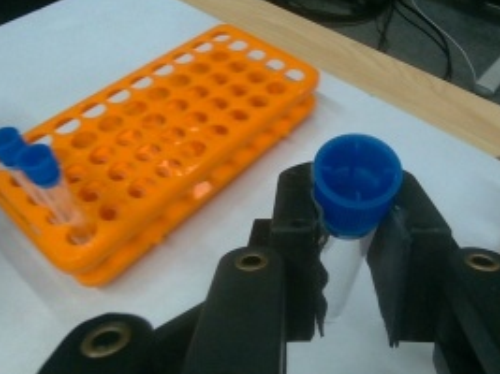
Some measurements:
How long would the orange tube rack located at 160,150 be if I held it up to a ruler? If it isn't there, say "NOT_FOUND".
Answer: around 240 millimetres
